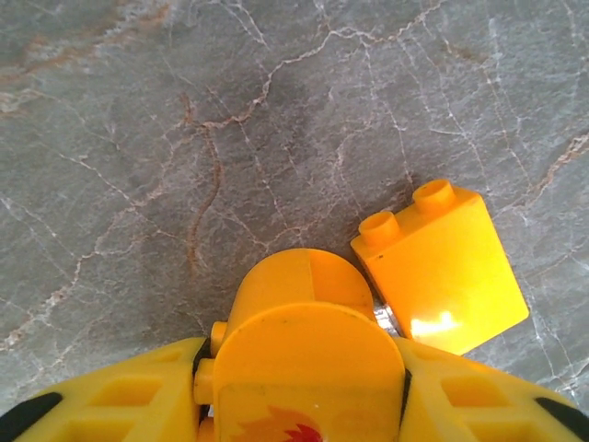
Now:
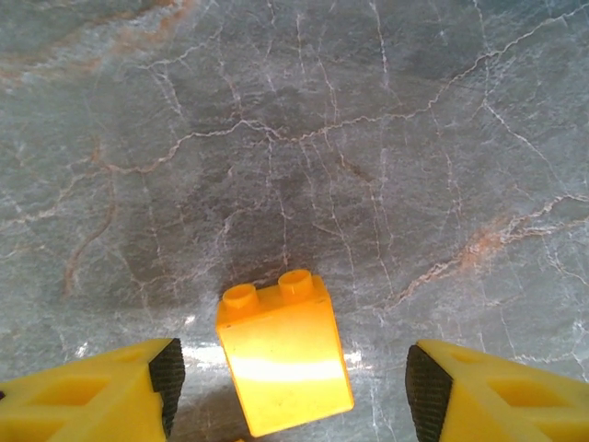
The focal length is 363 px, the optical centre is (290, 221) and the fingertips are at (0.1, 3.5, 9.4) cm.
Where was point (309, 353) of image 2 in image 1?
[473, 263]
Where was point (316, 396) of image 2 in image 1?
[489, 311]
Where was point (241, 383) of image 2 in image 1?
[407, 315]
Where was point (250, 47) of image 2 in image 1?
out of view
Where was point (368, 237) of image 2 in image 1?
[493, 127]
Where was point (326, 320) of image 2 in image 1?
[482, 223]
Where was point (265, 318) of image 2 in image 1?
[416, 237]
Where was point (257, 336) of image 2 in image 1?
[412, 259]
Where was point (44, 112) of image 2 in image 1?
[127, 84]
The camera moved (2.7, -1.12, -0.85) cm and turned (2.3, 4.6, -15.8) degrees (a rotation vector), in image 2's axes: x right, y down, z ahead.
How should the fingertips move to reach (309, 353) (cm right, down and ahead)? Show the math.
In image 1: (473, 263)
Lens distortion: small
Without the rotation = (473, 263) rotated by (-2.3, -4.6, 15.8) degrees = (420, 319)
Disparity in x = 420 - 309 = 111 px
Pixels from centre = 420 - 290 = 130 px
Depth = (focal length * move right - pixels from centre * move ahead) / disparity = (363 * 2.7 - 130 * (-0.85)) / 111 = (980.1 - (-110.5)) / 111 = 1090.6 / 111 = 9.8 cm
Right of the camera = (x - centre x) * depth / focal length = (309 - 290) * 9.8 / 363 = 0.5 cm
Down from the camera = (y - centre y) * depth / focal length = (353 - 221) * 9.8 / 363 = 3.6 cm
From the fingertips = (right, down, depth) - fingertips = (0.5, 3.6, 9.8) - (0.1, 3.5, 9.4) = (0.4, 0.1, 0.4) cm
Between the fingers? yes
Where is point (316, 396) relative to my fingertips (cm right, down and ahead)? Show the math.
In image 1: (489, 311)
Lens distortion: small
Without the rotation = (489, 311) rotated by (-2.3, -4.6, 15.8) degrees = (423, 369)
Disparity in x = 423 - 316 = 107 px
Pixels from centre = 423 - 290 = 133 px
Depth = (focal length * move right - pixels from centre * move ahead) / disparity = (363 * 2.7 - 133 * (-0.85)) / 107 = (980.1 - (-113.05)) / 107 = 1093.15 / 107 = 10.2 cm
Right of the camera = (x - centre x) * depth / focal length = (316 - 290) * 10.2 / 363 = 0.7 cm
Down from the camera = (y - centre y) * depth / focal length = (396 - 221) * 10.2 / 363 = 4.9 cm
From the fingertips = (right, down, depth) - fingertips = (0.7, 4.9, 10.2) - (0.1, 3.5, 9.4) = (0.6, 1.4, 0.8) cm
Between the fingers? maybe
